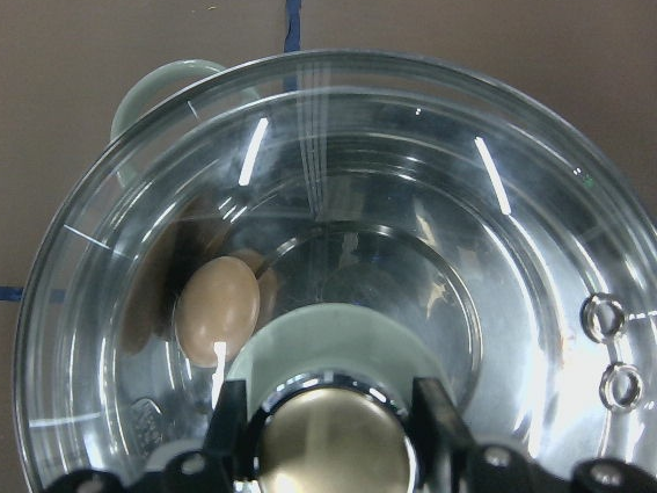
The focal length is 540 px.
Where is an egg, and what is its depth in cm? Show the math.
Pixel: (214, 318)
Edge pixels: (195, 364), (239, 258)
Size in pixels = sqrt((239 - 195)**2 + (364 - 258)**2) = 115 px
True size ~ 5.8 cm
Distance = focal length * true size / size in pixels = 540 * 5.8 / 115 = 27.2 cm
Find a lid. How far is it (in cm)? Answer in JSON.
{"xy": [395, 190], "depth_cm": 26.1}
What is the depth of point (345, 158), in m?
0.245
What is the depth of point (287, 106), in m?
0.217
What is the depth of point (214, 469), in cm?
10.9
